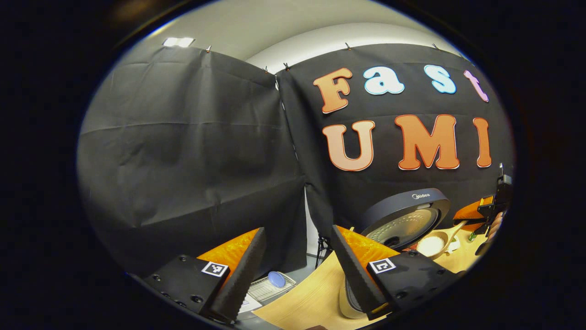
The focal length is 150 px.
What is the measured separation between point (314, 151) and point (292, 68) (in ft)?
2.845

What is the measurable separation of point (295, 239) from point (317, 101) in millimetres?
1248

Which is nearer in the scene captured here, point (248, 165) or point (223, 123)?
point (223, 123)

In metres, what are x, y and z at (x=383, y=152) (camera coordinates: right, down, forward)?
(0.485, -0.085, 0.678)

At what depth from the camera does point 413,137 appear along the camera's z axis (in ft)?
1.778

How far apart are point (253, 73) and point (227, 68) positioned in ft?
0.803

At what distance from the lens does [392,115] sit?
1.984 ft

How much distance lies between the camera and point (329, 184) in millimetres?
1058

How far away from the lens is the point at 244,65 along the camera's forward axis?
2.549 feet

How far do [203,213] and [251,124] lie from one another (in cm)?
58.1

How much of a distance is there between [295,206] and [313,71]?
117.2cm

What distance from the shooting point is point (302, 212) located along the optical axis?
115.4cm

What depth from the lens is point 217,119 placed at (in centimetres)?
59.4

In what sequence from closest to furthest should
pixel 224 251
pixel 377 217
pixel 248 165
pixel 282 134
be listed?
pixel 224 251 < pixel 377 217 < pixel 248 165 < pixel 282 134

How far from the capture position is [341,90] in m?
0.791

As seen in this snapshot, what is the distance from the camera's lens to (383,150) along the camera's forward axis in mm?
679

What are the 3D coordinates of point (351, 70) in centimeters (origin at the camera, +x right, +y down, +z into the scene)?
(37.3, -70.4, 69.9)

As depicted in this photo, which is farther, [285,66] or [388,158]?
[285,66]

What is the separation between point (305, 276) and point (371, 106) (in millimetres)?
1970

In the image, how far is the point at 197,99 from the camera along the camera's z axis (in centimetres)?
50.3

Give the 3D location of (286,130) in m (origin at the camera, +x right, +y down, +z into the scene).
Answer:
(-0.052, -0.304, 1.077)

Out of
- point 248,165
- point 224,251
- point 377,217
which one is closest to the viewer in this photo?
point 224,251

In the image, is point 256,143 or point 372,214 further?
point 256,143
